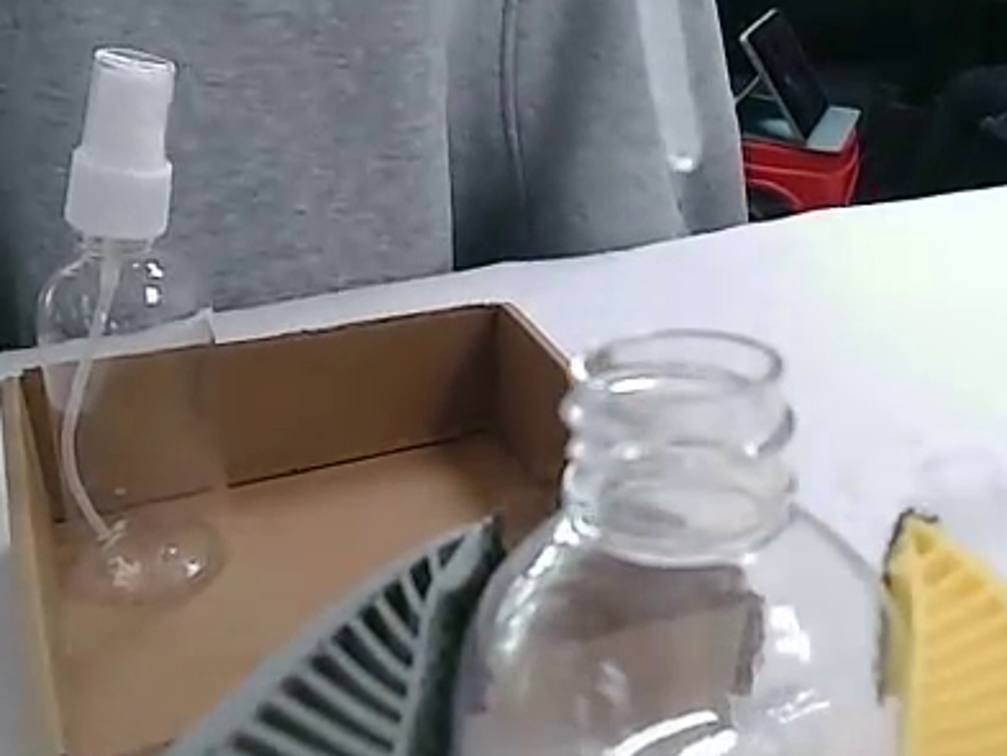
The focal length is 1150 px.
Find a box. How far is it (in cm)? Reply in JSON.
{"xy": [372, 436], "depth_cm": 44.9}
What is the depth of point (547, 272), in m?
0.595
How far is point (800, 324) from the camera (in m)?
0.555
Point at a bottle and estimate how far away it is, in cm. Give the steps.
Position in the image: (680, 711)
Opposite edges: (475, 627), (890, 627)
Size in pixels = 890 - 475 = 415 px
True size ~ 3.9 cm
Distance = focal length * true size / size in pixels = 1150 * 3.9 / 415 = 10.8 cm
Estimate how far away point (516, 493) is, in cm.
43.1
